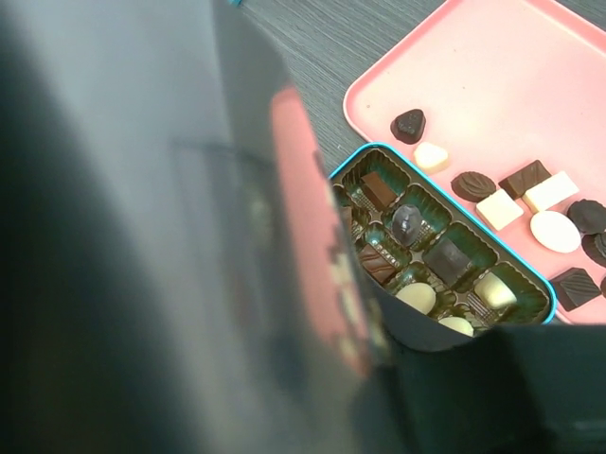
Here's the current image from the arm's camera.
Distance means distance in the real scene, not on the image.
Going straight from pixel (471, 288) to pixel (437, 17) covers 27 cm.
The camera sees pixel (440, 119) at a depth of 35 cm.
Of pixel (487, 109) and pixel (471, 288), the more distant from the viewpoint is pixel (487, 109).
